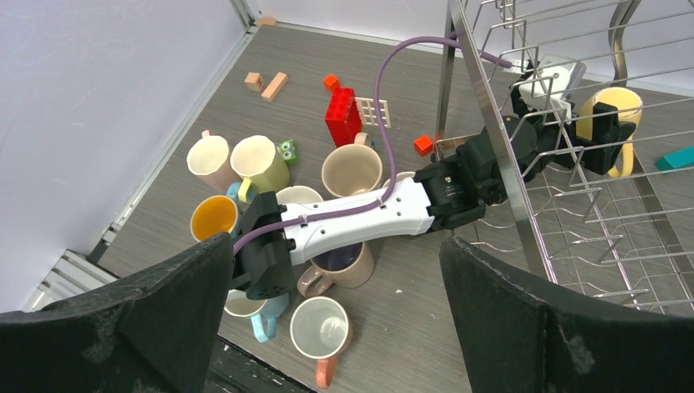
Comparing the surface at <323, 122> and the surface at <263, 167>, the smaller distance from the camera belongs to the surface at <263, 167>.
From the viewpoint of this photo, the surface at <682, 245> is 18.3 inches away.
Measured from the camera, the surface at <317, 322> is 21.6 inches away.
